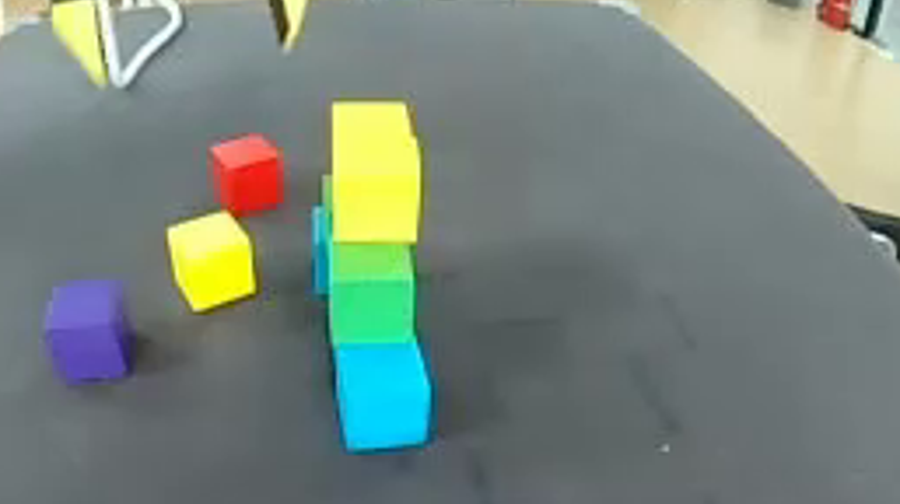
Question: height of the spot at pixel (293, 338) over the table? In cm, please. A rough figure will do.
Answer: 0

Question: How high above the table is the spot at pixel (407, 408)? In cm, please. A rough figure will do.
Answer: 2

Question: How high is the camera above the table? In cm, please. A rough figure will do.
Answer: 21

